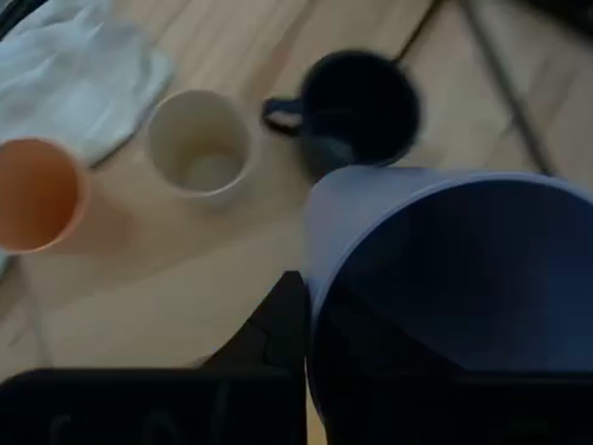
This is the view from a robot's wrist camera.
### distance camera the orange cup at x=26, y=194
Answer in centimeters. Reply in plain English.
The z-distance from the camera to the orange cup at x=26, y=194 is 29.0 centimeters.

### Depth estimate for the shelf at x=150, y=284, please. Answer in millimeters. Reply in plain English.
Seen from the camera, the shelf at x=150, y=284 lies at a depth of 366 millimeters.

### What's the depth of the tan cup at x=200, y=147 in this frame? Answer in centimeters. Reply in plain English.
The camera sees the tan cup at x=200, y=147 at a depth of 37.4 centimeters.

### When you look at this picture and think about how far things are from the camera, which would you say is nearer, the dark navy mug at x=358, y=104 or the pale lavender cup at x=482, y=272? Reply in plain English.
Between the dark navy mug at x=358, y=104 and the pale lavender cup at x=482, y=272, the one that comes first in depth is the pale lavender cup.

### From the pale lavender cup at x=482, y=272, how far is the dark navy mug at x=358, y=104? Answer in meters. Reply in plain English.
Measured point to point, the pale lavender cup at x=482, y=272 and the dark navy mug at x=358, y=104 are 0.269 meters apart.

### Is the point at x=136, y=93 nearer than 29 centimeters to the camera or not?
Nope

